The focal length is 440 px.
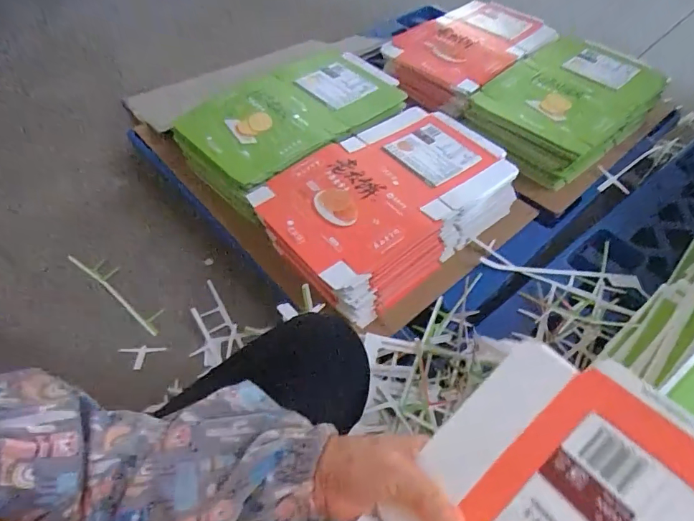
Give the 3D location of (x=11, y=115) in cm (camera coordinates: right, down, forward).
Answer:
(-79.7, -34.7, 114.3)

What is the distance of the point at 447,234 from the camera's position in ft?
2.746

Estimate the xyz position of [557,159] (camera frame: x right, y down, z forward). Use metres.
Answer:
(0.492, -0.236, 0.980)

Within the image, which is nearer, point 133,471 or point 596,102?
point 133,471

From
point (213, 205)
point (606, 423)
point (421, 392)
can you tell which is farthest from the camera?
point (213, 205)

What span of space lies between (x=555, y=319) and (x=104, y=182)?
3.848 feet

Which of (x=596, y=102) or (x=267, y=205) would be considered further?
(x=596, y=102)

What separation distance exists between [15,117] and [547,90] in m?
1.295

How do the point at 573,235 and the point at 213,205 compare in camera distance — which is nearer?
the point at 573,235

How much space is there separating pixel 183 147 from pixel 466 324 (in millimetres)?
760

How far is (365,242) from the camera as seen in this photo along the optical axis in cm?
76.8

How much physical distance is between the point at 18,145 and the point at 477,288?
3.818ft

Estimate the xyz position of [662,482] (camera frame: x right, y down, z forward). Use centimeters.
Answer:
(18.4, 12.9, 23.9)

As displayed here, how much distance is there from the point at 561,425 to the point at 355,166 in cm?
68.5

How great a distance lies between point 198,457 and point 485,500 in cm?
21.1

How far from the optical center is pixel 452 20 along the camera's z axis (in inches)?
49.23

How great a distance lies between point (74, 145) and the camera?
126.8 cm

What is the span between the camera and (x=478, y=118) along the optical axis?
1.077m

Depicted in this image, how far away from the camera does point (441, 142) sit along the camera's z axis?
3.053 ft

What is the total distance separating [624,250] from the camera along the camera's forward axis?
2.898 ft

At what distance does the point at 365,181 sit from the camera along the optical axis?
2.801ft

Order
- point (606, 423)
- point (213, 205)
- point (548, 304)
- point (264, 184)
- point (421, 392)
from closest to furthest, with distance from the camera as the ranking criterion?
point (606, 423) → point (421, 392) → point (548, 304) → point (264, 184) → point (213, 205)

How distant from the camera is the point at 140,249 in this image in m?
1.215
